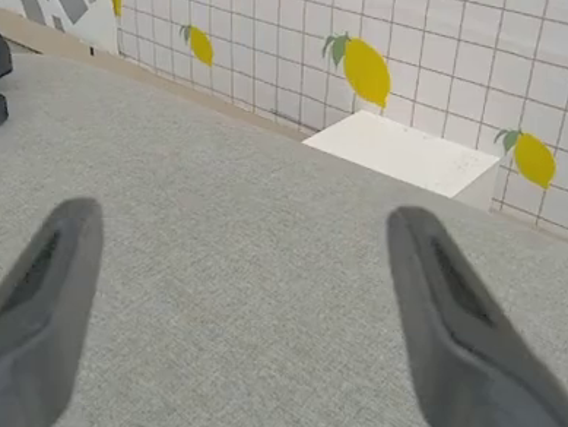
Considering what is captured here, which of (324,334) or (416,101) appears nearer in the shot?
(324,334)

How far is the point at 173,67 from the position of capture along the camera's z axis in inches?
48.90

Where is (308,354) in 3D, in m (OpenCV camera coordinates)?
(0.010, 0.059, 0.311)

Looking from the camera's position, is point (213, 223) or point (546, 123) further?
point (546, 123)

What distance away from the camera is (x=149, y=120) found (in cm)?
51.4

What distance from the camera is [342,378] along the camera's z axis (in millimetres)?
300

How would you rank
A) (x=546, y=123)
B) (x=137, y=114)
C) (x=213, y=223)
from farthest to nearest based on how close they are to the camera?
(x=546, y=123) > (x=137, y=114) > (x=213, y=223)

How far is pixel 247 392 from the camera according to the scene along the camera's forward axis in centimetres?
29.2

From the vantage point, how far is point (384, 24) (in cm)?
93.9

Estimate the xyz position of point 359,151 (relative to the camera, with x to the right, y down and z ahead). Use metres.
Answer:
(0.094, -0.078, 0.912)

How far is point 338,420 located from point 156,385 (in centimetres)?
7.2

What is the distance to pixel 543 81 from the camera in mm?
839

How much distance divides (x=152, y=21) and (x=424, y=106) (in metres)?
0.530

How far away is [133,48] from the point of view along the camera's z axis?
4.226 feet

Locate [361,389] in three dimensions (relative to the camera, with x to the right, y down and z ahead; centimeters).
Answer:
(3.0, 7.0, 29.7)

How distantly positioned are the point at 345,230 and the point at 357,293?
0.056 metres

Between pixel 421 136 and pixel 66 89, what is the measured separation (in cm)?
53.2

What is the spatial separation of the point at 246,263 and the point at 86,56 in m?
1.154

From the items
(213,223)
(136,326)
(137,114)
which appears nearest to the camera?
(136,326)

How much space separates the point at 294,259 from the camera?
1.207 ft

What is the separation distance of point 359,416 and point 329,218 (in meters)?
0.143

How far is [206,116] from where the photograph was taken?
0.530 m

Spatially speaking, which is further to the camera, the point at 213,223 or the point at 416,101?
the point at 416,101
